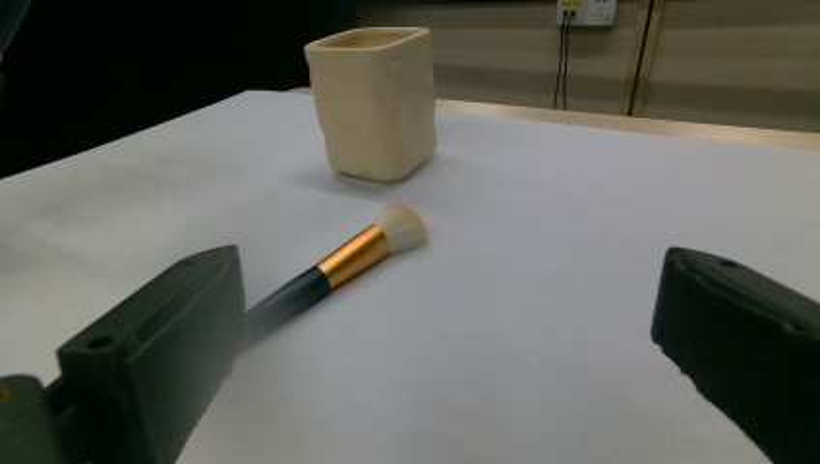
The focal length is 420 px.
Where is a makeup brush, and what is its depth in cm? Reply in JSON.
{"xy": [397, 234], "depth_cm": 26.6}
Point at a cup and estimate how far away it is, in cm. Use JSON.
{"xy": [372, 62], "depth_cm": 29.2}
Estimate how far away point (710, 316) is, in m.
0.072
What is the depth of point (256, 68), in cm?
113.5
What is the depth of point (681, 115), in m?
1.317
